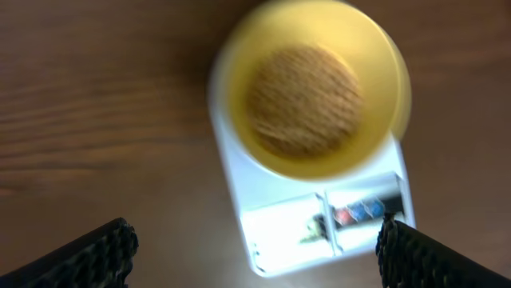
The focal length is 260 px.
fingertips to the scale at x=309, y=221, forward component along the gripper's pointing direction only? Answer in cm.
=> about 10.3 cm
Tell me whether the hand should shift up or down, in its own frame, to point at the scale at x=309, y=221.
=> down
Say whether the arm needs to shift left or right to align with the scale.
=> right
